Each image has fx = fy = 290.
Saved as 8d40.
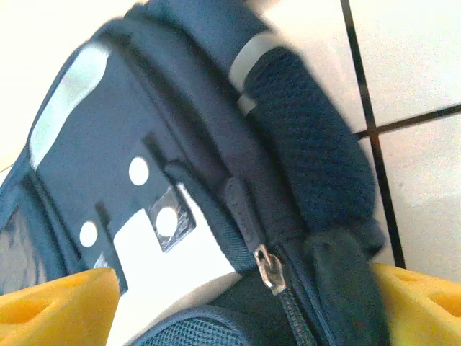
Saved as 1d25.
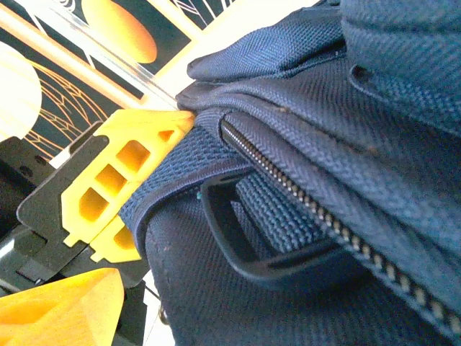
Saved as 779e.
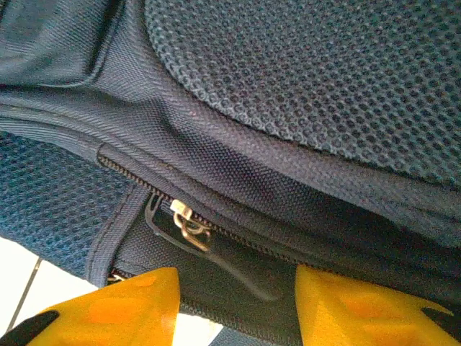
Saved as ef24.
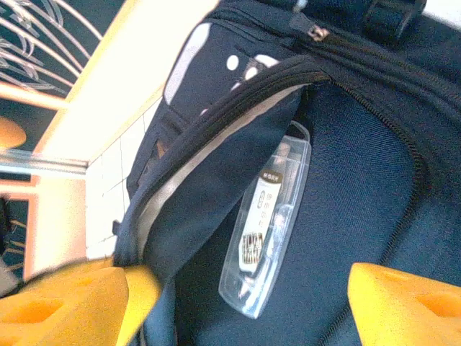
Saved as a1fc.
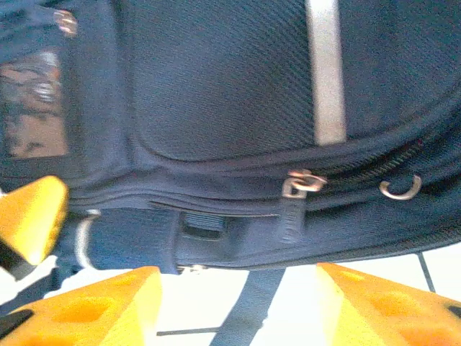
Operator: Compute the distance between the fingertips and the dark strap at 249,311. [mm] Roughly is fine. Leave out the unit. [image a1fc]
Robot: 123
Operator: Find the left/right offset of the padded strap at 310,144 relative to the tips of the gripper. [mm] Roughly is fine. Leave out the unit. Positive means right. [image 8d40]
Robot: +29
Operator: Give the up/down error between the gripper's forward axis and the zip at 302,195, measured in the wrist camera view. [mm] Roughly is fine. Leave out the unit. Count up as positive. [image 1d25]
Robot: +40
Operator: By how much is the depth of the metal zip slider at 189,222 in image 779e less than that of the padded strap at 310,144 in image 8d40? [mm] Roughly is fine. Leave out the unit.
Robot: 22
